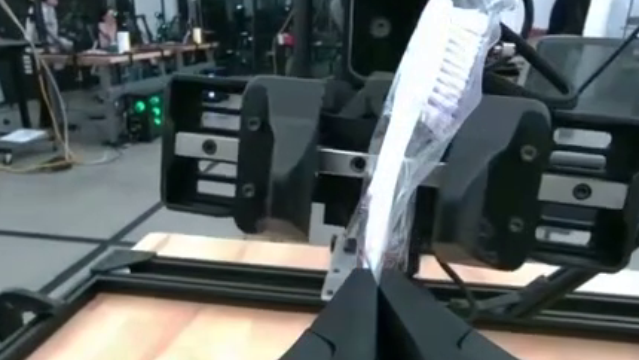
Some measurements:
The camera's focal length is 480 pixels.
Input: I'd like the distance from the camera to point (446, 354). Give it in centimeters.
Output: 6.5
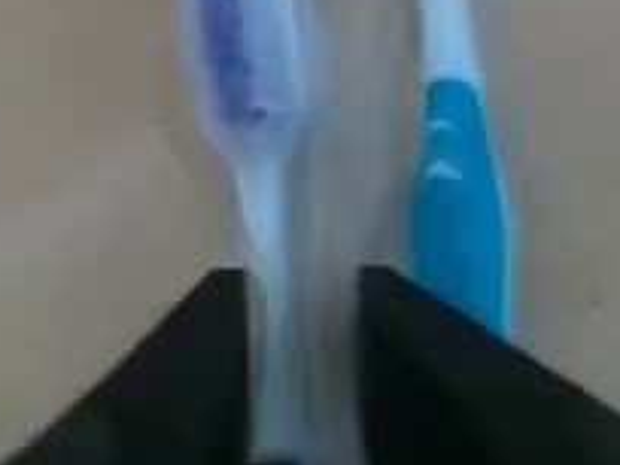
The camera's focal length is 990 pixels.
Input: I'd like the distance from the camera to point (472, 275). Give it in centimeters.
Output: 11.9
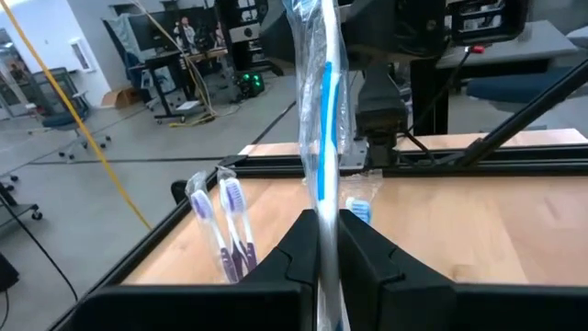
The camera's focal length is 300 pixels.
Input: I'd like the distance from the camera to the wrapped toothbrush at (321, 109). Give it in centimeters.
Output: 11.3
